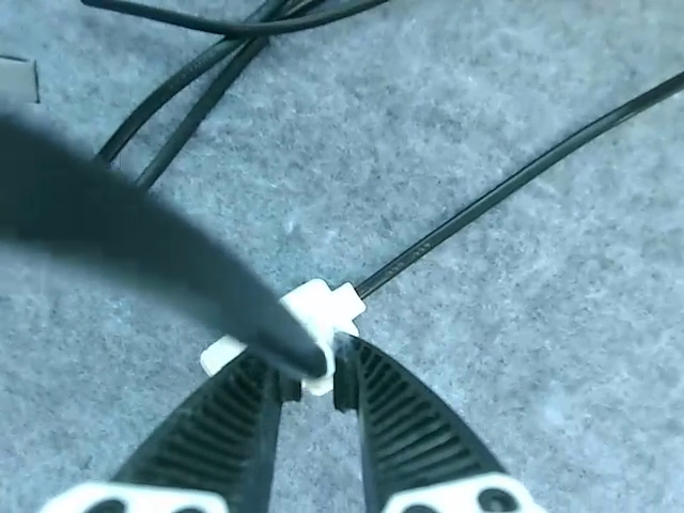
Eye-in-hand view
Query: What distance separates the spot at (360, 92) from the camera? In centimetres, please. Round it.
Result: 17 cm
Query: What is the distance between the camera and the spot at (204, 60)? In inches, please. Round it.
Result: 7 in
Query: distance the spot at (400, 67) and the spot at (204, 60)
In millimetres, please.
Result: 68 mm
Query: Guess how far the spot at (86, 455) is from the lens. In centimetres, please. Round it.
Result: 18 cm
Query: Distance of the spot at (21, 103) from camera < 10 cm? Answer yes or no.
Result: No
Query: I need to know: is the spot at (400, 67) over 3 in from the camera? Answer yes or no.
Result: Yes
